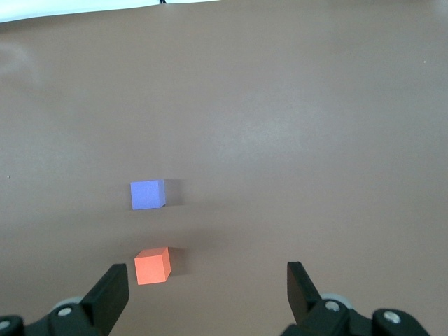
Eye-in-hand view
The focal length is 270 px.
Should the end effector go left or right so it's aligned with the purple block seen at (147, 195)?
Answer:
left
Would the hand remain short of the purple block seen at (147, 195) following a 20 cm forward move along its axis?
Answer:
yes
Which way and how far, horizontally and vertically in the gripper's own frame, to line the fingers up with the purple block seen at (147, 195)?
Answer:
left by 15.4 cm, then down by 4.6 cm
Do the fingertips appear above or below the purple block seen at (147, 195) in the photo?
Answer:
below
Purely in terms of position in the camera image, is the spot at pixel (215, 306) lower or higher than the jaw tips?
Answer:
lower
